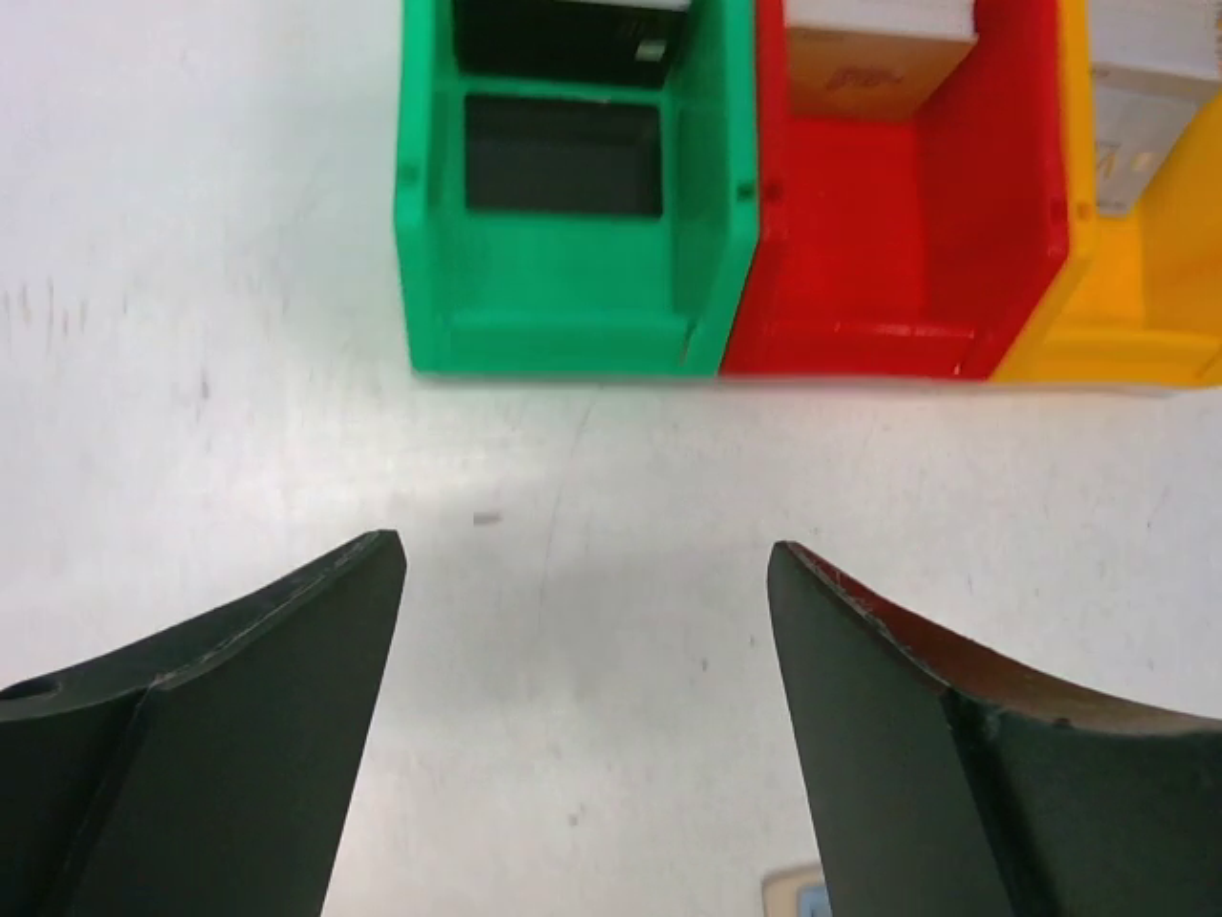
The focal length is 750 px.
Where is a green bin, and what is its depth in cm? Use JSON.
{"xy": [556, 287], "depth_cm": 32.3}
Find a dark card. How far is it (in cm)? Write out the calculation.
Location: (564, 155)
Opposite edges: (464, 152), (659, 160)
Span in the image = sqrt((659 - 464)**2 + (160 - 152)**2) = 195 px
True span ~ 8.4 cm
Distance = focal length * true span / span in the image = 750 * 8.4 / 195 = 32.3 cm
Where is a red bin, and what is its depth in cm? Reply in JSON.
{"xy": [898, 230], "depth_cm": 34.8}
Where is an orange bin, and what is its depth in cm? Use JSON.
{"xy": [1146, 268], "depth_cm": 36.8}
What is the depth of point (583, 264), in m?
0.325
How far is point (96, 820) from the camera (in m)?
0.064
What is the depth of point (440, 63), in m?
0.255
